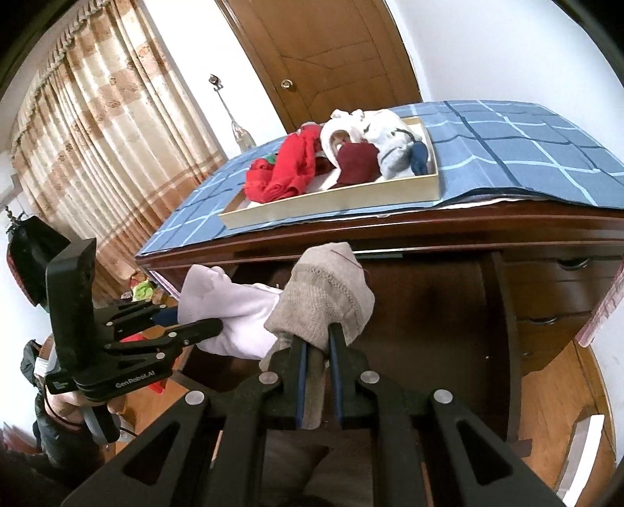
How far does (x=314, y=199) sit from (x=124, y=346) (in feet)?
0.79

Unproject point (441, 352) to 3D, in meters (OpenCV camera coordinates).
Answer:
(0.159, 0.106, 0.261)

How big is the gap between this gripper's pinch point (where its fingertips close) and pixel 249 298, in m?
0.10

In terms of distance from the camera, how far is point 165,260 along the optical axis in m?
0.45

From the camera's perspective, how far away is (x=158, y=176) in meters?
1.32

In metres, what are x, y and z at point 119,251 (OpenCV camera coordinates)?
(-1.837, -0.161, 1.692)

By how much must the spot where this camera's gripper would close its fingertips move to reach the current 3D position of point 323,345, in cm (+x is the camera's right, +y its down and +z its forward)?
(0.3, -0.1, -2.0)

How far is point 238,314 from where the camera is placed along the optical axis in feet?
0.67

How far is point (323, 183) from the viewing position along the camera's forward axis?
0.33m

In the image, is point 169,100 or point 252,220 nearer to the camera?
point 252,220

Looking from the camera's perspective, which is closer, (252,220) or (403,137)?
(403,137)

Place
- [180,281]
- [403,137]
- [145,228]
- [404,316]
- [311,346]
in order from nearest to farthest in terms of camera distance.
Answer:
1. [311,346]
2. [403,137]
3. [404,316]
4. [180,281]
5. [145,228]

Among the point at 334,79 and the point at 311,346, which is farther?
the point at 334,79

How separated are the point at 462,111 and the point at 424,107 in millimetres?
127

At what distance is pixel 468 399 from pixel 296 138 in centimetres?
42.4

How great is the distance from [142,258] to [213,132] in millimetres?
1162

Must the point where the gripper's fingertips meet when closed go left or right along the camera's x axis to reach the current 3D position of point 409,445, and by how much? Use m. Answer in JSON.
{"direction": "right", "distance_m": 0.023}

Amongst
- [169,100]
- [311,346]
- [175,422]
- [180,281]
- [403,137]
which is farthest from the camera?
[169,100]

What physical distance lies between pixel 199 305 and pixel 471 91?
127.0 cm

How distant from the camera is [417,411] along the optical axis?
0.211 ft

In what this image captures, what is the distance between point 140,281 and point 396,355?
2.45 meters

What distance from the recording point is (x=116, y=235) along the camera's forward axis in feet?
5.12

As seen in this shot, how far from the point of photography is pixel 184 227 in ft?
1.58

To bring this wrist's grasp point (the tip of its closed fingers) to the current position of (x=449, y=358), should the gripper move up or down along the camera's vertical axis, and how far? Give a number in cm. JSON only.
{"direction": "down", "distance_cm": 7.5}

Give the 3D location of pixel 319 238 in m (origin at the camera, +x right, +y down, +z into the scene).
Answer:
(0.004, -0.035, 0.276)

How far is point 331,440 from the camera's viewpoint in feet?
0.56

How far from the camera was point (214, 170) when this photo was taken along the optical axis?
134.3 centimetres
